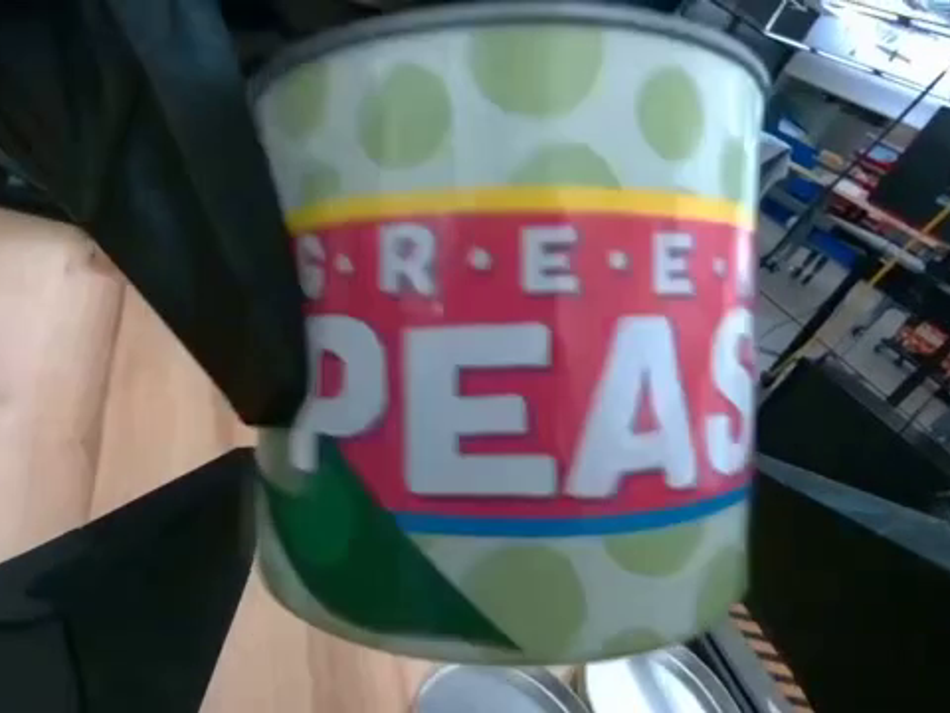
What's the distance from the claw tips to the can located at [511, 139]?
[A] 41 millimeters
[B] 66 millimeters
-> [B] 66 millimeters
